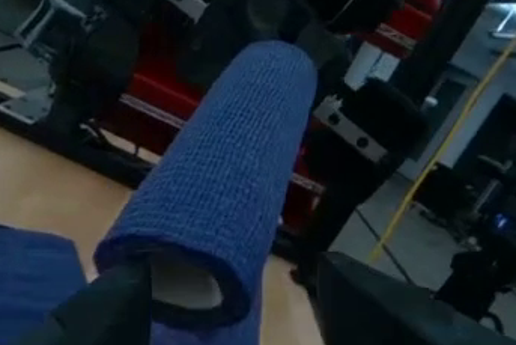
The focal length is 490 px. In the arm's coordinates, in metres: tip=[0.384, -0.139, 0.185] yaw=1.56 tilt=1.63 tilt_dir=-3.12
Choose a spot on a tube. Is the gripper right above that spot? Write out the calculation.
Tube: pixel (226, 172)
Spot straight below the gripper: (236, 274)
Offset right in the image ≈ -0.009 m
Offset up in the image ≈ 0.024 m
Image right, in the arm's axes = (cos(yaw), sin(yaw)) = (cos(1.56), sin(1.56)) = (0.011, 1.000)
Image up, in the arm's axes = (-sin(yaw), cos(yaw)) = (-1.000, 0.011)
Move = offset right × image right + offset up × image up = -0.009 × (0.011, 1.000) + 0.024 × (-1.000, 0.011) = (-0.024, -0.009) m
Target = tip + move = (0.384, -0.139) + (-0.024, -0.009) = (0.360, -0.148) m
Distance to move = √((-0.024)² + (-0.009)²) = 0.026 m
Lined up (within 0.02 m)? 0.026 ≥ 0.02, so no
